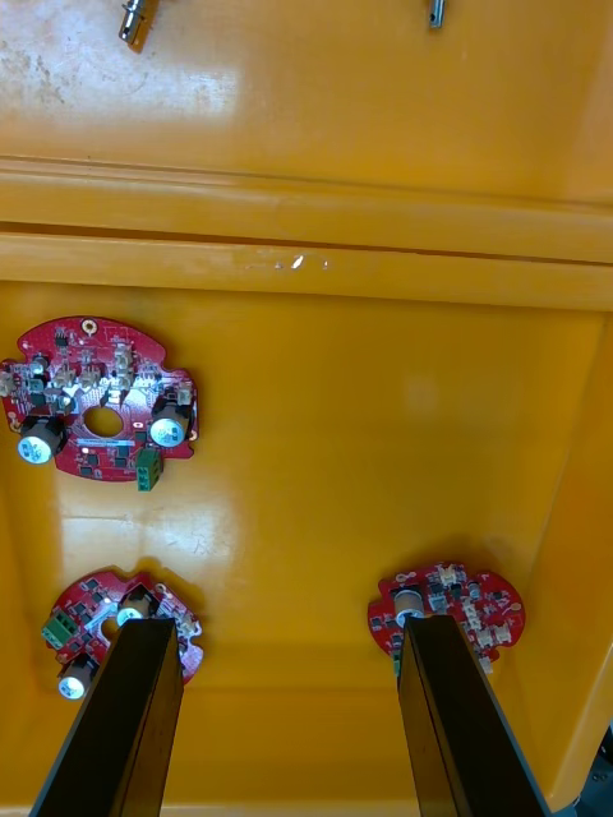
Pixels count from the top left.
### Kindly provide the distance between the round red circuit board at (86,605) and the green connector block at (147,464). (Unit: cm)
11 centimetres

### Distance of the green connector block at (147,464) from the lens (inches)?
10 inches

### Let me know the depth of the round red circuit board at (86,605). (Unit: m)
0.29 metres

